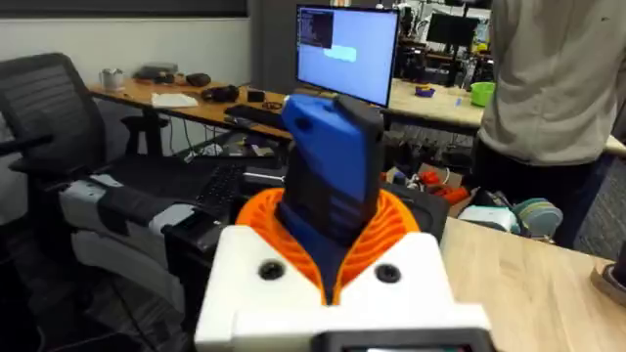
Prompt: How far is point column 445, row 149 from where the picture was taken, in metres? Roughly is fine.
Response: 2.81 m

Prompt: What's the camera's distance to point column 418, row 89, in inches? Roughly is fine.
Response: 94 in

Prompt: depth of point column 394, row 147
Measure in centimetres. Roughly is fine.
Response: 265 cm

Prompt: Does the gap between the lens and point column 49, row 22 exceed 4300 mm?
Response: Nope

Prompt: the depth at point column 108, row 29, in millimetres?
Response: 2140 mm

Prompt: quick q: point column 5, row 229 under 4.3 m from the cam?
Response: Yep

